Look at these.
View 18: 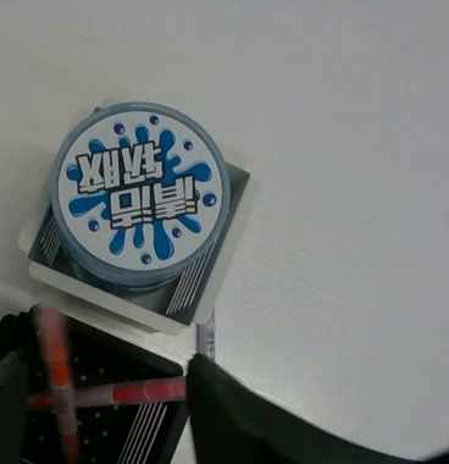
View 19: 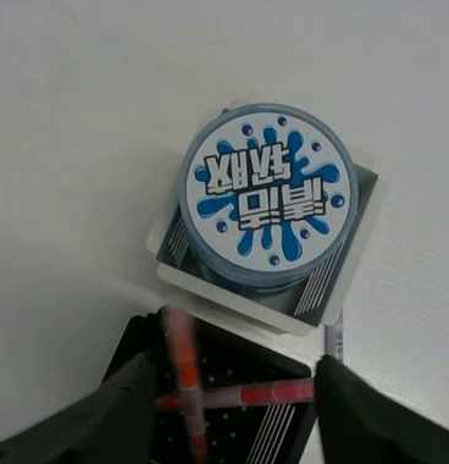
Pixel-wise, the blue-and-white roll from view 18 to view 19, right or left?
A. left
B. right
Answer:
B
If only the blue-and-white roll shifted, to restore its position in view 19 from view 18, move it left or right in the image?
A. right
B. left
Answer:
A
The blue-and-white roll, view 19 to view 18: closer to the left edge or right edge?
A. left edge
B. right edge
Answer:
A
